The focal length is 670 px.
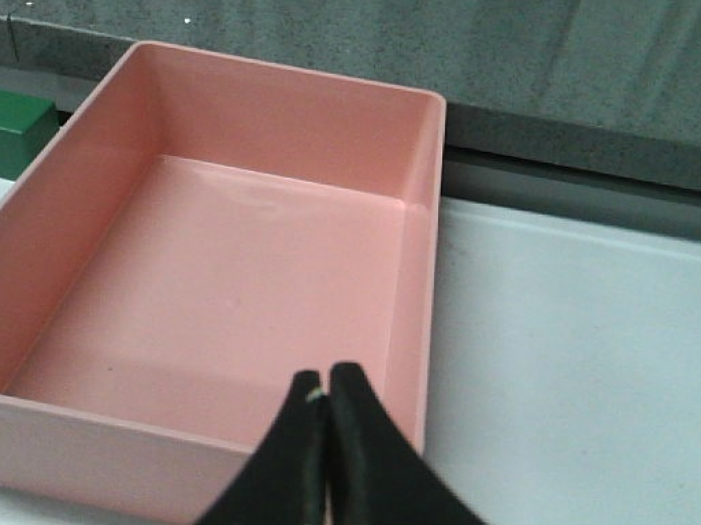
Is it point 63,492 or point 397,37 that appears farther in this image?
point 397,37

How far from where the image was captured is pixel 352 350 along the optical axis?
44.9 cm

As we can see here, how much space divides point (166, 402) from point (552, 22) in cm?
50.6

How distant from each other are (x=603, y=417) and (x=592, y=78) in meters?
0.292

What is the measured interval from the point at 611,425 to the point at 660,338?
0.323ft

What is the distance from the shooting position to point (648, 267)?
56.1 cm

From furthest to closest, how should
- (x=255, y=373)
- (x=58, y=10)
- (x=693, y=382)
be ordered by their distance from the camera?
(x=58, y=10) → (x=693, y=382) → (x=255, y=373)

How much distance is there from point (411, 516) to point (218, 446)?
0.225 metres

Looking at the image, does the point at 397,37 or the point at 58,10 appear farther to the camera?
the point at 397,37

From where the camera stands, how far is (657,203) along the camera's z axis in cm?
57.0

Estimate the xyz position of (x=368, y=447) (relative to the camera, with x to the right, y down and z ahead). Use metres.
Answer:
(0.002, 0.023, 0.086)

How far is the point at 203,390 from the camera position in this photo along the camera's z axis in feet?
1.343

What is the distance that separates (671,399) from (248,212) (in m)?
0.328

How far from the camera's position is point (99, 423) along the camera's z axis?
0.282 metres

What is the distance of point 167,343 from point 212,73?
0.213m

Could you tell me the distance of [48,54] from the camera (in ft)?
1.742

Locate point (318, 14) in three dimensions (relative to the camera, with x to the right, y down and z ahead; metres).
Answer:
(-0.029, -0.223, 0.598)

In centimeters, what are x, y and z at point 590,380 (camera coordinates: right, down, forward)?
(16.1, 7.9, 46.6)

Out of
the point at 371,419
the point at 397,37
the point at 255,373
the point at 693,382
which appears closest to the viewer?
the point at 371,419

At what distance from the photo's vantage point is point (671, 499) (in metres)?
0.413

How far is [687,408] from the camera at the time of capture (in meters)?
0.463

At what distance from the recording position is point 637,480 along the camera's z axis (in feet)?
1.371

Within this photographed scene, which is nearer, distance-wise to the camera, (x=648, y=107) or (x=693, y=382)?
(x=693, y=382)
